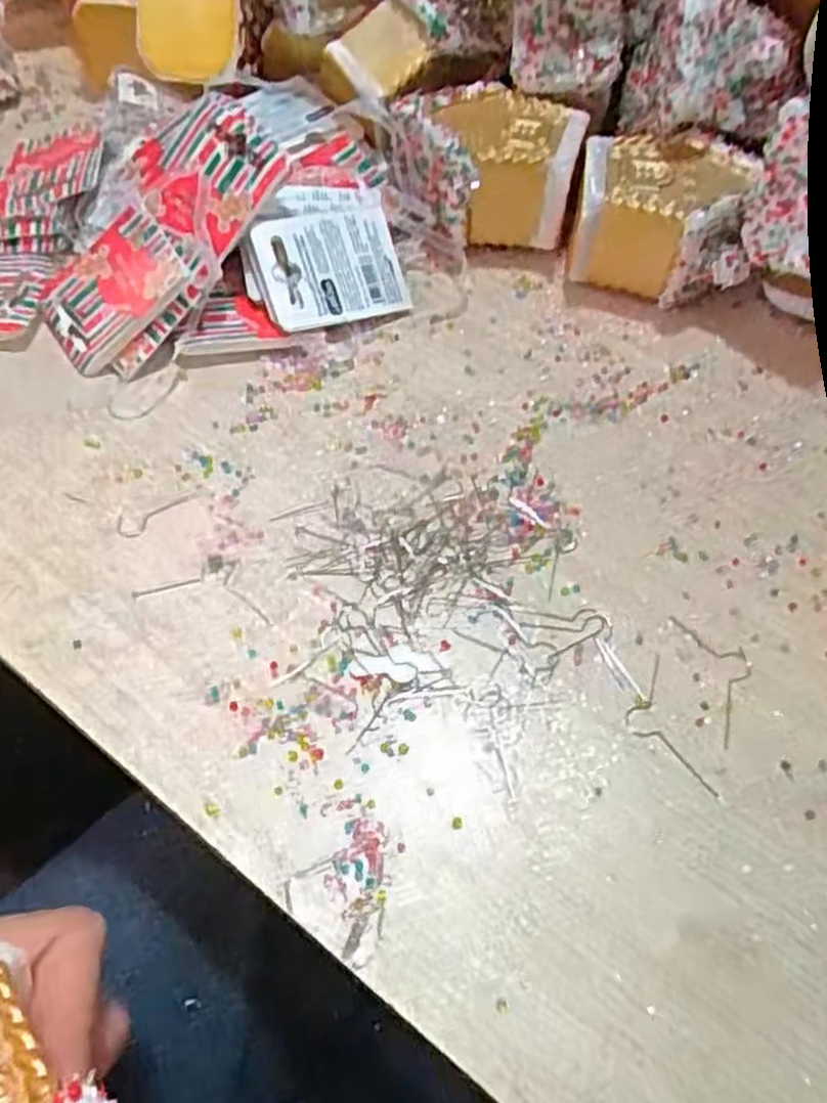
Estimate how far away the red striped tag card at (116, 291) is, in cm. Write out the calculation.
Edge pixels: (58, 344), (166, 235)
Real size ≈ 5.9 cm
Apparent size = √((166 - 58)² + (344 - 235)²) = 153 px
Focal length ≈ 780 px
Distance from the camera = focal length · real size / apparent size = 780 · 5.9 / 153 = 30.1 cm
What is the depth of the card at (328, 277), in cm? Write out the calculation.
Edge pixels: (256, 282), (397, 255)
Real size ≈ 5.8 cm
Apparent size = √((397 - 256)² + (282 - 255)²) = 144 px
Distance from the camera = focal length · real size / apparent size = 780 · 5.8 / 144 = 31.4 cm
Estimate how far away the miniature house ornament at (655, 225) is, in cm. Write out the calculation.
Edge pixels: (582, 171), (761, 171)
Real size ≈ 7.5 cm
Apparent size = 761 - 582 = 179 px
Distance from the camera = focal length · real size / apparent size = 780 · 7.5 / 179 = 32.7 cm
